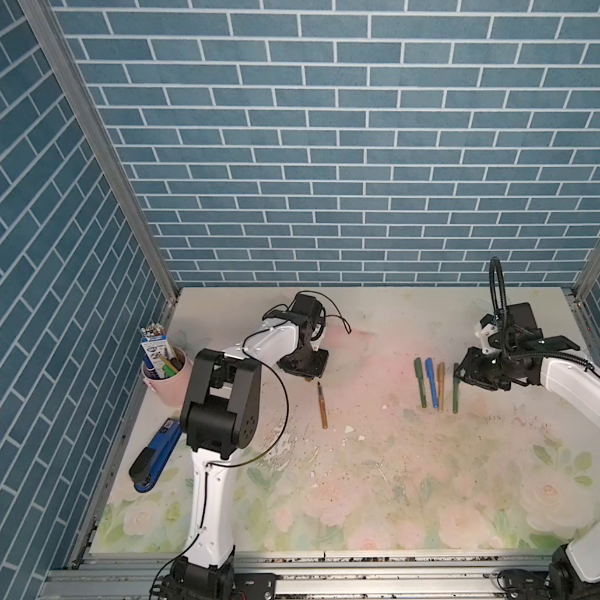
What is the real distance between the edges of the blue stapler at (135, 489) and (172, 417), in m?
0.154
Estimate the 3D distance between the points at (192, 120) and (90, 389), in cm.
60.1
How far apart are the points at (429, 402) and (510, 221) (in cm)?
50.4
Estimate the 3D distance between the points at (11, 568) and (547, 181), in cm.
128.4
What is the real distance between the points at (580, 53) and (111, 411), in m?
1.224
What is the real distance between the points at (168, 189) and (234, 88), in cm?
30.8
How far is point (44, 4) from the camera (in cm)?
73.1
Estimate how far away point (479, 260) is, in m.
1.191
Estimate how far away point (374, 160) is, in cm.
97.0
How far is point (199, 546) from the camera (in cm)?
63.7
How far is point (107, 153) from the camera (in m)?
0.925
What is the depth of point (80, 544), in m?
0.853
